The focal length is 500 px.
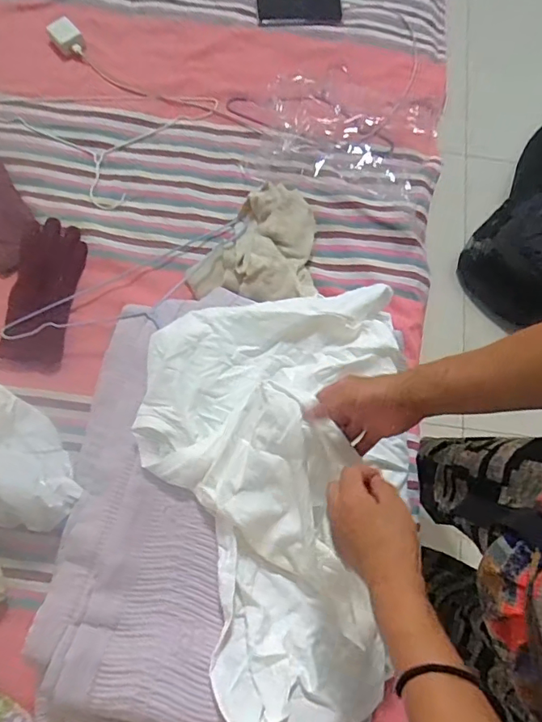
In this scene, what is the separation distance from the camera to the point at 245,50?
0.940 metres

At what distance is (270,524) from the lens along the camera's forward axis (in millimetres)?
571

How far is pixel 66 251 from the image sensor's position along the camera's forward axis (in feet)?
2.610

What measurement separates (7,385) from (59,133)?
1.524ft

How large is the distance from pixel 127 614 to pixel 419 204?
0.748 m

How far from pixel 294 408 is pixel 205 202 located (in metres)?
0.461

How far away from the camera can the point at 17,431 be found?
0.685 meters

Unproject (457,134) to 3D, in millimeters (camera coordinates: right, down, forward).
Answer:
(577, -701, 1510)

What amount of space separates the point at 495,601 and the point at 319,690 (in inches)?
9.74

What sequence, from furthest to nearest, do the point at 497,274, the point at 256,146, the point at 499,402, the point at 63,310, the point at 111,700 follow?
the point at 497,274
the point at 256,146
the point at 63,310
the point at 111,700
the point at 499,402

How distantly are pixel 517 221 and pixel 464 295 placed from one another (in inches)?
11.65

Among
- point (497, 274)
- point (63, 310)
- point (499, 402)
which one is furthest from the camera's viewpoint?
point (497, 274)

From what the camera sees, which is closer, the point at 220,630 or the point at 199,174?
the point at 220,630

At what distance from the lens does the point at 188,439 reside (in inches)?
24.47

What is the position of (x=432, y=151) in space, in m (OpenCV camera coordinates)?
(0.293, -0.380, 0.888)

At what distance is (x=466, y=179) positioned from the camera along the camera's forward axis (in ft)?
4.742

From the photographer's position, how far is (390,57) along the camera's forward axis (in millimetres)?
953

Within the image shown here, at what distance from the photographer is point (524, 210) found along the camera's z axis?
1.447m

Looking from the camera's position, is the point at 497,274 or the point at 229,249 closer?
the point at 229,249

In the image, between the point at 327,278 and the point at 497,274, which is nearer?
the point at 327,278

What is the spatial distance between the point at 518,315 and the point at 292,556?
107.7 centimetres

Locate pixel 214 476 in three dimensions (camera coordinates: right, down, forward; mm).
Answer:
(-65, 135, 585)

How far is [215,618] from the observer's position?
0.578 m
